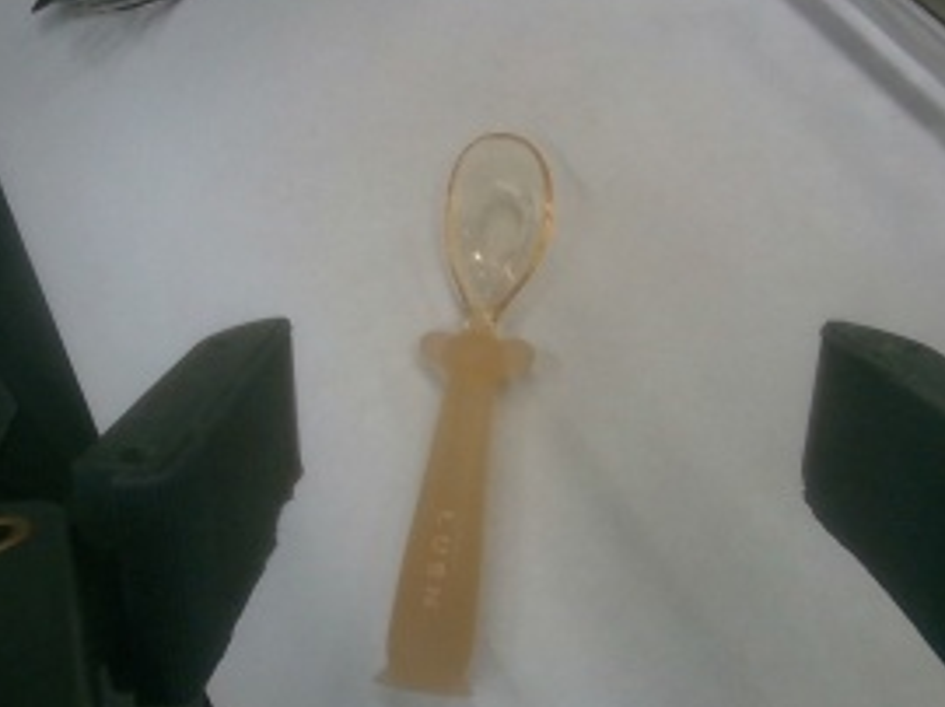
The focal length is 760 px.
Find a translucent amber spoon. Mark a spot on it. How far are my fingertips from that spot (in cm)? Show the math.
Where the fingertips would meet: at (541, 356), depth ~ 11.2 cm
Translucent amber spoon: at (502, 197), depth ~ 20.5 cm
Ahead = object depth - fingertip depth = 20.5 - 11.2 = 9.3 cm
Right of the fingertips ~ -0.3 cm
Down from the fingertips ~ -3.7 cm
Total distance = sqrt(ahead**2 + right**2 + down**2) = sqrt(9.3**2 + (-0.3)**2 + (-3.7)**2) = 10.0 cm
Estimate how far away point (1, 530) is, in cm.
6.5
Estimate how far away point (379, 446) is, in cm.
18.7
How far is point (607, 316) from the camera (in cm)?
19.0
